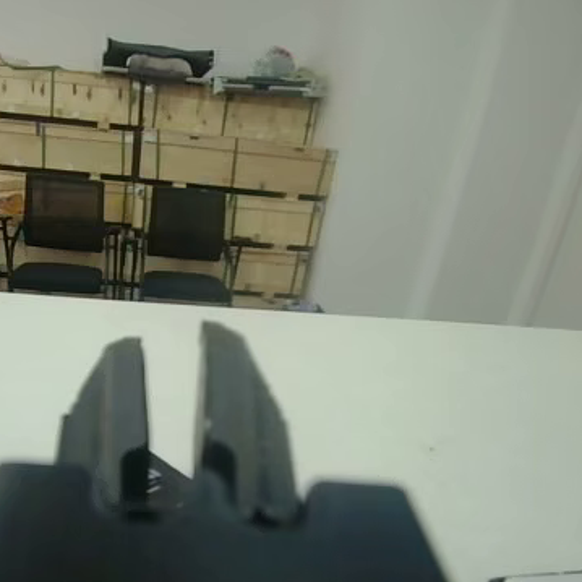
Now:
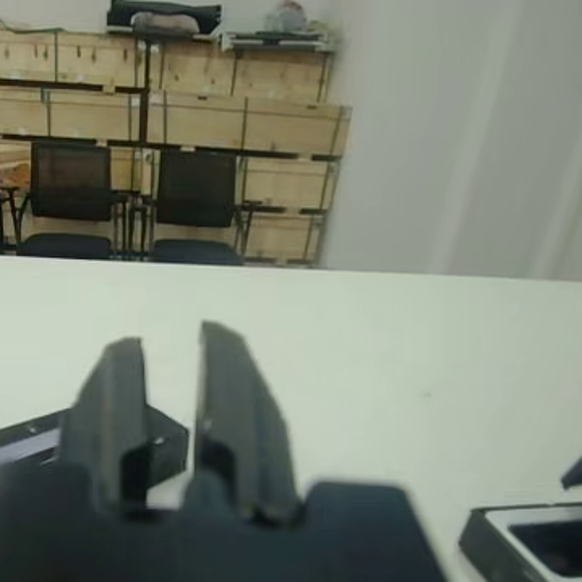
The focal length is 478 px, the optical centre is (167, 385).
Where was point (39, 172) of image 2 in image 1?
[33, 203]
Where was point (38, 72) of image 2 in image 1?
[34, 106]
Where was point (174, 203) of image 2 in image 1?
[164, 236]
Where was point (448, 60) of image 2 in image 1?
[429, 110]
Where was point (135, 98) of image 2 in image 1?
[129, 135]
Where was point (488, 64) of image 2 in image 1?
[467, 114]
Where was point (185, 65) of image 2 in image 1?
[178, 106]
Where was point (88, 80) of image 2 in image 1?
[83, 116]
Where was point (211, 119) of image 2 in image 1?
[202, 157]
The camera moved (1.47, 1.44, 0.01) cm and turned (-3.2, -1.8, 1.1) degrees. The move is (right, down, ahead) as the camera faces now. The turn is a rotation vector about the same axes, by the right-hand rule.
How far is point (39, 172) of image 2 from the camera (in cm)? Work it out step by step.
In image 1: (33, 203)
Lens distortion: small
Without the rotation = (33, 203) rotated by (3.2, 1.8, -1.1) degrees = (42, 176)
Parallax in y = 176 - 172 = 4 px, too small to triangulate
Depth ≈ 224.7 cm
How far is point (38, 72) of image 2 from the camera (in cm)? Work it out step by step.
In image 1: (34, 106)
Lens distortion: small
Without the rotation = (34, 106) rotated by (3.2, 1.8, -1.1) degrees = (40, 74)
Parallax in x = 40 - 38 = 2 px, too small to triangulate
Depth ≈ 233.0 cm
